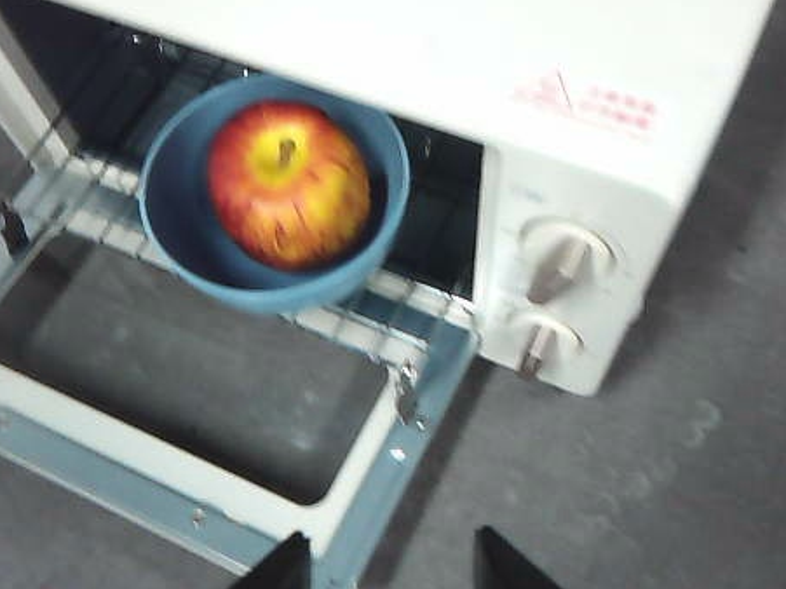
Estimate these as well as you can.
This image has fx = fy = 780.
If this photo were printed on clear film and viewed from the back, would the apple at pixel (288,173) be on the left or right of the oven at pixel (558,89)?
a: right b: left
a: right
If the image were rotated a full 360 degrees, which side would the blue bowl at pixel (178,216) be on, right or left?
a: left b: right
a: left
A point one quarter of the way from the apple at pixel (288,173) toward the oven at pixel (558,89) lies on which side of the apple at pixel (288,173), right or left?
a: right b: left
a: right
